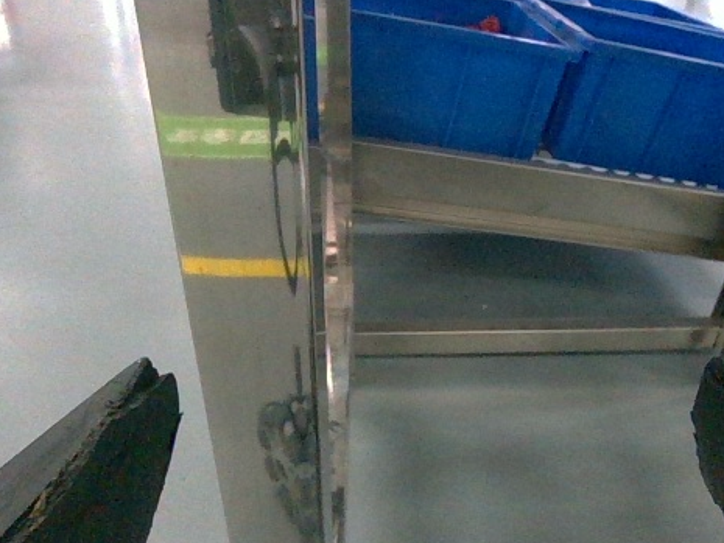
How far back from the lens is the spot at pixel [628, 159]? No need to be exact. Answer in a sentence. The depth of the spot at pixel [628, 159] is 878 mm.
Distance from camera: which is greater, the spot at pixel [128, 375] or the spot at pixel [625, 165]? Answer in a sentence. Measured from the camera, the farther of the spot at pixel [128, 375] and the spot at pixel [625, 165] is the spot at pixel [625, 165].
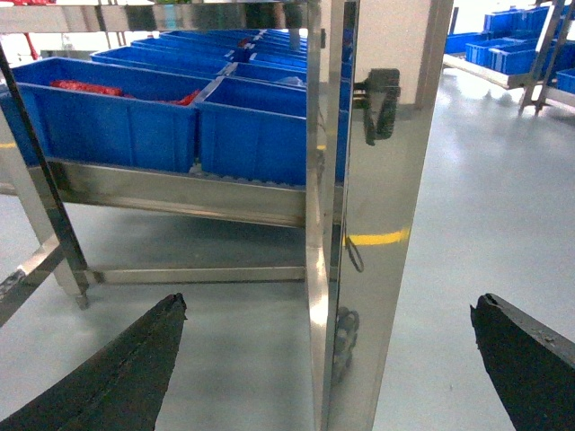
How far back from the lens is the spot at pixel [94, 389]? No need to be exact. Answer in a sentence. The depth of the spot at pixel [94, 389] is 68 mm.
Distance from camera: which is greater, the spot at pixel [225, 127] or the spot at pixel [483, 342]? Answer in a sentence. Measured from the camera, the farther of the spot at pixel [225, 127] and the spot at pixel [483, 342] is the spot at pixel [225, 127].
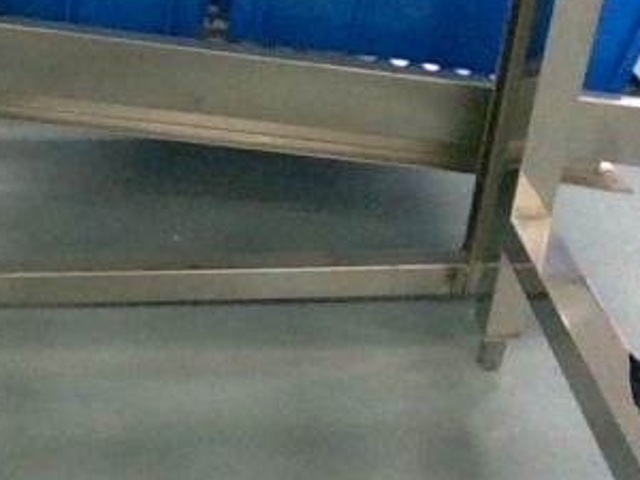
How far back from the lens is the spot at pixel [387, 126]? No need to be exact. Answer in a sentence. The depth of the spot at pixel [387, 126] is 889 mm.
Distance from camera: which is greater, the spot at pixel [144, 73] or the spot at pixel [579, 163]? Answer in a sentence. Measured from the camera, the farther of the spot at pixel [144, 73] and the spot at pixel [579, 163] is the spot at pixel [579, 163].
